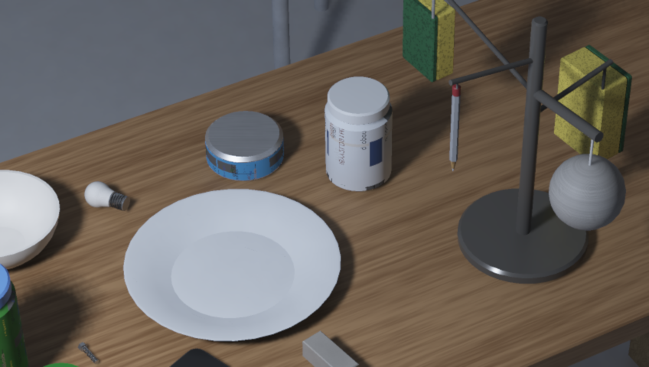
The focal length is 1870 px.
The true width of the plate at pixel x=232, y=264 is 22 centimeters.
The plate at pixel x=232, y=264 is at a depth of 192 centimeters.
The estimate for the length of the jar at pixel x=358, y=134 is 12 centimeters.
